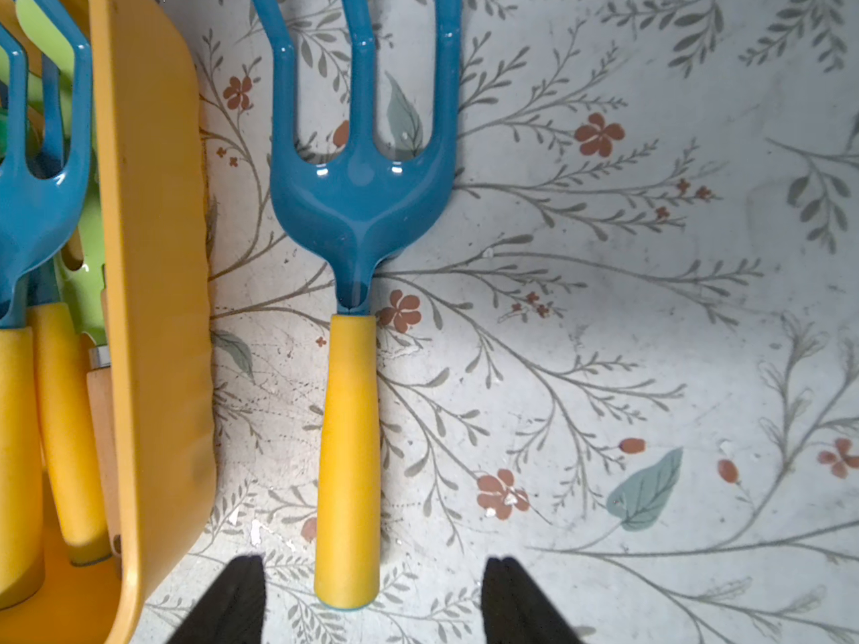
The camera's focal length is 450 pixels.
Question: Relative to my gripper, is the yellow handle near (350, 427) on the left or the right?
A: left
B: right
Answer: A

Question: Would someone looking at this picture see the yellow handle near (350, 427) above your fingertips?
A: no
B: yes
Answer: B

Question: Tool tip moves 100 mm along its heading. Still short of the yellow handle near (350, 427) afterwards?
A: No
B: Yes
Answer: A

